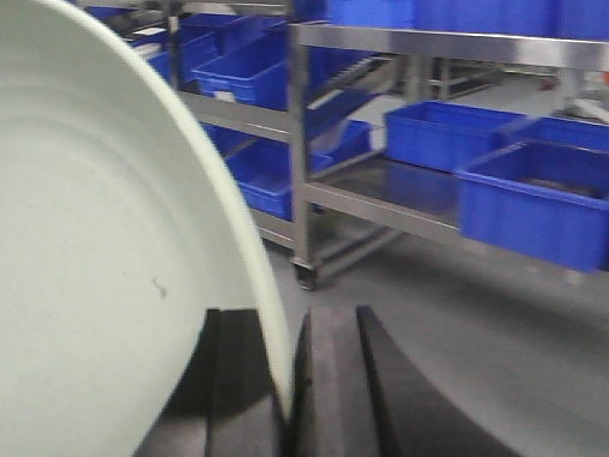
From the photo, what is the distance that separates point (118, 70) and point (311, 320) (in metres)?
0.07

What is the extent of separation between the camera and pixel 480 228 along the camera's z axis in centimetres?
152.2

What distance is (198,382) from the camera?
97mm

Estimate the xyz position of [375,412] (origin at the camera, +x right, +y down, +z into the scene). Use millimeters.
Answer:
(10, 27, 89)

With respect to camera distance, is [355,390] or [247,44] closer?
[355,390]

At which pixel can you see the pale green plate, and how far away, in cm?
(50, 268), 16.7 cm

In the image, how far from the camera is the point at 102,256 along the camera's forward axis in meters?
0.16

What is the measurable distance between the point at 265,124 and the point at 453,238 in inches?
30.40

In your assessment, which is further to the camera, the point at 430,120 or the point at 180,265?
the point at 430,120

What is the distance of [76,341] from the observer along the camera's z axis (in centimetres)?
16.5

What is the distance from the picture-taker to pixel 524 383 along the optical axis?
1.60 m

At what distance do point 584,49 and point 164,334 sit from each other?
1.32 metres

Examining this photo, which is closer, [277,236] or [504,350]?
[504,350]

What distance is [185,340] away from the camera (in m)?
0.15

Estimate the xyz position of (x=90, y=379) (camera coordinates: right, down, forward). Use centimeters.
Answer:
(-5.7, 4.0, 16.1)

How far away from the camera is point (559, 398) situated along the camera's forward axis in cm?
155.0

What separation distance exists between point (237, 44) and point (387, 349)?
249.3 cm

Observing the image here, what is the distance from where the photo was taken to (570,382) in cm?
159.8
